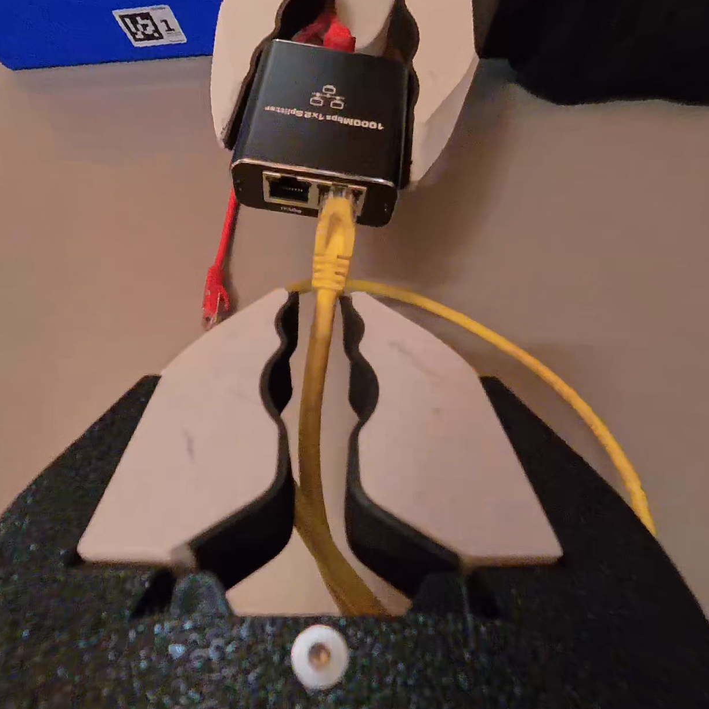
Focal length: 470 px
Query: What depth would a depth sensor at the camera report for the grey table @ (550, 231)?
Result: 28.5 centimetres
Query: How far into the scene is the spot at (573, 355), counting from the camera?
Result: 26.8 centimetres
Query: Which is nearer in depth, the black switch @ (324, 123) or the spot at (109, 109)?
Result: The black switch @ (324, 123)
